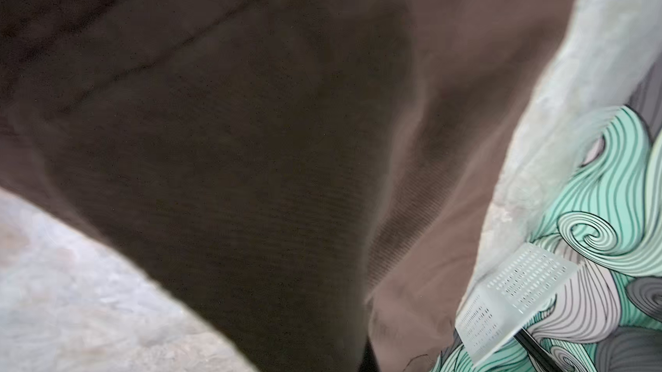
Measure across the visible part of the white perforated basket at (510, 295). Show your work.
True size ≈ 32.6 cm
Opposite edges: (462, 341), (552, 253)
Size in pixels = sqrt((552 - 462)^2 + (341 - 253)^2) = 126 px
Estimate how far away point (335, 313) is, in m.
0.076
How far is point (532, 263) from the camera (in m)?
0.610
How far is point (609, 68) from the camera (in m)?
0.269
